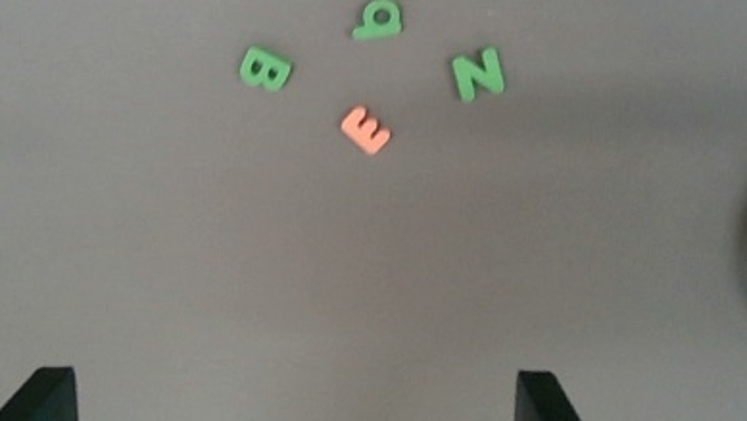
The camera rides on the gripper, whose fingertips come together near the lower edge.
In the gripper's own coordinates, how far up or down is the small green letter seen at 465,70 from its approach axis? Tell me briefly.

Shift 2.9 inches up.

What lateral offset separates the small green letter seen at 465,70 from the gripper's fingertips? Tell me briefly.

3.7 inches to the right, more or less.

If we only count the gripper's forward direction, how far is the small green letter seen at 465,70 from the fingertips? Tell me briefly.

About 13.8 inches along the axis.

